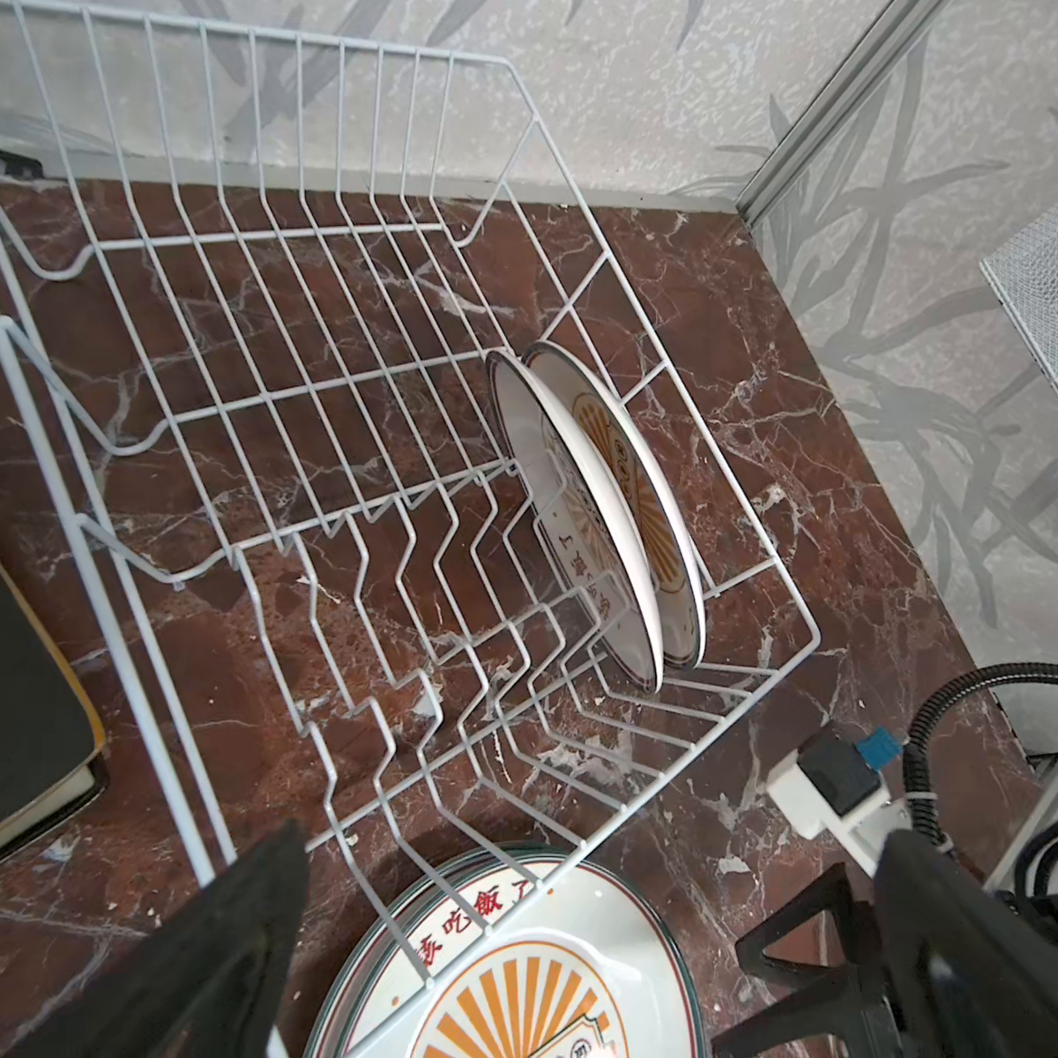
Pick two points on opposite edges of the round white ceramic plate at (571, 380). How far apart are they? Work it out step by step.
Real size ≈ 15.8 cm
Edge pixels: (560, 346), (703, 652)
Size in pixels = sqrt((703 - 560)^2 + (652 - 346)^2) = 338 px
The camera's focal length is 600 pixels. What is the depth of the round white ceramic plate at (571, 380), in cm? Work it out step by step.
Distance from the camera = focal length * real size / size in pixels = 600 * 15.8 / 338 = 28.0 cm
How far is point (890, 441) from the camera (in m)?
0.745
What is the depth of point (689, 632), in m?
0.300
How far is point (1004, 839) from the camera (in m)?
0.571
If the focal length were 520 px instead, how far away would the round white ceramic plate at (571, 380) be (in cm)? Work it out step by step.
Distance from the camera = focal length * real size / size in pixels = 520 * 15.8 / 338 = 24.3 cm
